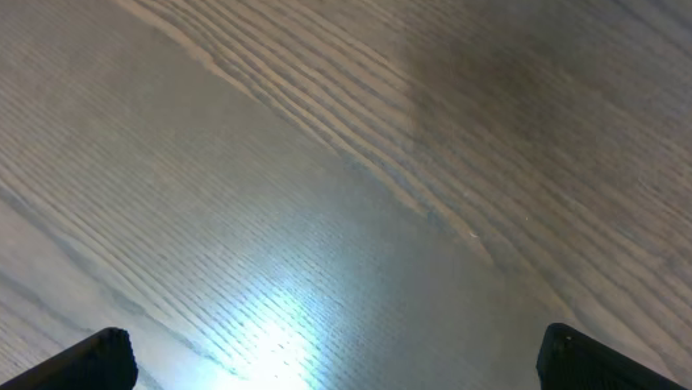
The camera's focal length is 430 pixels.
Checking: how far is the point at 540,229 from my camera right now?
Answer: ~0.315 m
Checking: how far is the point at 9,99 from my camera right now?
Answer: ~0.348 m
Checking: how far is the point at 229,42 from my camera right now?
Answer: ~0.333 m
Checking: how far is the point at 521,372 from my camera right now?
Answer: ~0.316 m
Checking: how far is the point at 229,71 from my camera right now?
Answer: ~0.333 m
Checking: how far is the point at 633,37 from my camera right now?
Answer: ~0.310 m
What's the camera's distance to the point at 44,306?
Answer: ~0.346 m
